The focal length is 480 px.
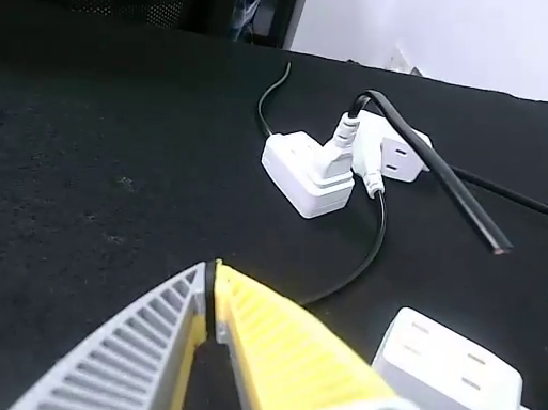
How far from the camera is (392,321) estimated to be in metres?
0.199

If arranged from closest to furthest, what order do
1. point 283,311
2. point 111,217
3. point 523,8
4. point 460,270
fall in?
point 283,311
point 111,217
point 460,270
point 523,8

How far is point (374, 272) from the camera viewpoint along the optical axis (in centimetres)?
23.7

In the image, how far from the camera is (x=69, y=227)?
0.664 feet

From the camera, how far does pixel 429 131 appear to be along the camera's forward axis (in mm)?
350

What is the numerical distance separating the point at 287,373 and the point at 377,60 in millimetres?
1992

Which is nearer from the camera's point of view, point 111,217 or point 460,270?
point 111,217

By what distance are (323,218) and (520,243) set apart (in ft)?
0.390

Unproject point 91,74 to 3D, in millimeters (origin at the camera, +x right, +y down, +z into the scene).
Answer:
(-113, -81, 291)

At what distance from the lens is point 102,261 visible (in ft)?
0.640

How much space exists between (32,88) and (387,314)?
22.4cm

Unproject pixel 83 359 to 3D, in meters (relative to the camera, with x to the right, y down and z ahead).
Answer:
(-0.037, 0.030, 0.092)

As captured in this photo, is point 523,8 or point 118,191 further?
point 523,8

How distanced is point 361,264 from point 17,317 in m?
0.148

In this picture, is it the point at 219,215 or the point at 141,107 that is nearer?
the point at 219,215

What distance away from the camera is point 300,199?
24.6cm

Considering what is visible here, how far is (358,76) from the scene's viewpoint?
0.387m

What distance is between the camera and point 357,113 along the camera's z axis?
21.6 cm

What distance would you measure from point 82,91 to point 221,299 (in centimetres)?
20.3

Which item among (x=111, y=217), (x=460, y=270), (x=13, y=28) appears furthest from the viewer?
(x=13, y=28)

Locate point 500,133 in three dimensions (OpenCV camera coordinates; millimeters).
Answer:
(169, -54, 377)

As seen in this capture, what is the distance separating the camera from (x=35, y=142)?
0.767 feet

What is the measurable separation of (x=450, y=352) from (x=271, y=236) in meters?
0.090
